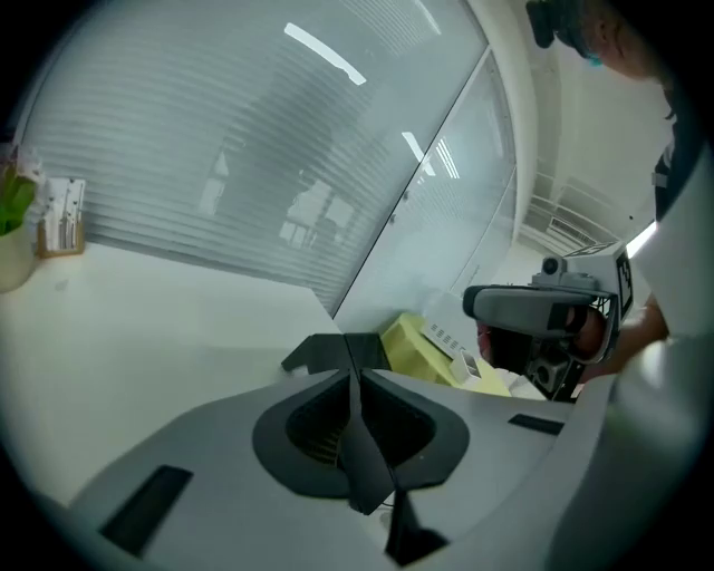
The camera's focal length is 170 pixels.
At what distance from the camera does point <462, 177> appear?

26.1 inches.

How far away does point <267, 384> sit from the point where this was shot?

7.5 inches.

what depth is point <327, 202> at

16.7 inches.

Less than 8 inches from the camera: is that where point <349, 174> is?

Nope.

